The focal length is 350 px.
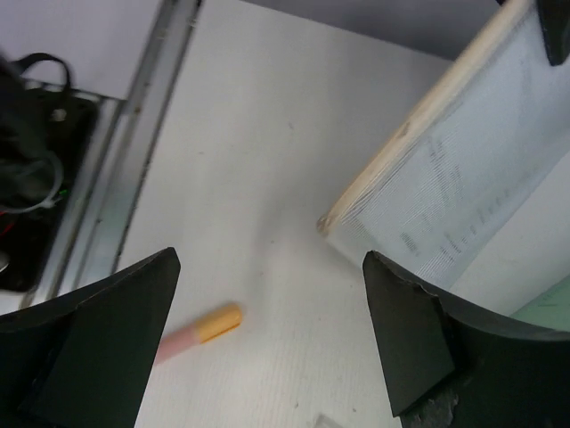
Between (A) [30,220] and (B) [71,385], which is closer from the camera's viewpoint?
(B) [71,385]

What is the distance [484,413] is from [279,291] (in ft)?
0.935

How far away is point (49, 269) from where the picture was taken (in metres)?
0.314

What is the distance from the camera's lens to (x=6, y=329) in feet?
0.207

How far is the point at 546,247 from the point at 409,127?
34.2cm

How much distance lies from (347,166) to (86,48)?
0.315 m

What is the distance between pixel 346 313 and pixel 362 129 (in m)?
0.210

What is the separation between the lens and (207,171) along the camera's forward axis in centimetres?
36.4

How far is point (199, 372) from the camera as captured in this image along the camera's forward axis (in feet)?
1.028

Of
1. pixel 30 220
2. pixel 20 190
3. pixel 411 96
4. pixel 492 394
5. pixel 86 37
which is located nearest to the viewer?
pixel 492 394

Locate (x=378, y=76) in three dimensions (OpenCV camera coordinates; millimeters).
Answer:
(116, -178, 433)

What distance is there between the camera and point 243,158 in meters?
0.375

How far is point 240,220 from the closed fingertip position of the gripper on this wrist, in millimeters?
211

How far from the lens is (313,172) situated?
0.383 meters

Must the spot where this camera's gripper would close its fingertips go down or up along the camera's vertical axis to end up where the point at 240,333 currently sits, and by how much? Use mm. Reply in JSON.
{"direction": "down", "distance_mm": 90}

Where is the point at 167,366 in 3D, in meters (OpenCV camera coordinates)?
(-0.105, 0.132, 0.310)

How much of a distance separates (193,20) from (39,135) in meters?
0.263

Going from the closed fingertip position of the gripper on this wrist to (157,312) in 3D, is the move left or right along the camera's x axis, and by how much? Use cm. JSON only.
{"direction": "left", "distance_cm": 4.0}

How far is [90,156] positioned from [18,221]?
8.7 centimetres

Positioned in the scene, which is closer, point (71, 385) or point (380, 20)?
point (71, 385)

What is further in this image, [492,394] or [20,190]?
[20,190]

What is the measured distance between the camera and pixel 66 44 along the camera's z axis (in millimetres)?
375

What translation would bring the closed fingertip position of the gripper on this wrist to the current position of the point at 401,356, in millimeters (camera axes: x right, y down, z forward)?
(41, 24, -46)

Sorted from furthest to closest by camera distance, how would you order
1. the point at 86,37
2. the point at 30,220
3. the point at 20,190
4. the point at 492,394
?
the point at 86,37, the point at 30,220, the point at 20,190, the point at 492,394

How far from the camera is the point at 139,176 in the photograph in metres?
0.355

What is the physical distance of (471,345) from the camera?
65mm

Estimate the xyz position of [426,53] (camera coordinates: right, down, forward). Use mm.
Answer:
(187, -219, 459)
